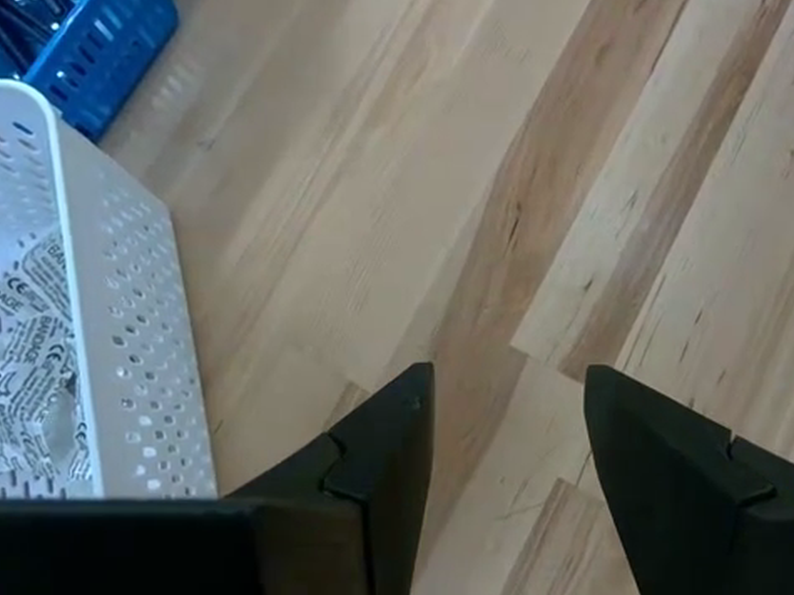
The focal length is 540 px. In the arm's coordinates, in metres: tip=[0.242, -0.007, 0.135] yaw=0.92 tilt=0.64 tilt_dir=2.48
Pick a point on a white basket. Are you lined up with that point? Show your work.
White basket: pixel (17, 177)
Spot straight below the gripper: (481, 432)
Offset right in the picture: about -0.197 m
Offset up in the picture: about 0.102 m
Picture right, in the arm's axes = (cos(yaw), sin(yaw)) = (cos(0.92), sin(0.92)) = (0.606, 0.796)
Picture up, in the arm's axes = (-sin(yaw), cos(yaw)) = (-0.796, 0.606)
Move = offset right * picture right + offset up * picture up = -0.197 * (0.606, 0.796) + 0.102 * (-0.796, 0.606) = (-0.201, -0.095) m
Goal = tip + move = (0.242, -0.007) + (-0.201, -0.095) = (0.041, -0.102) m
Distance to move = sqrt((-0.201)^2 + (-0.095)^2) = 0.222 m
Lined up (within 0.02 m)? 0.222 >= 0.02, so no
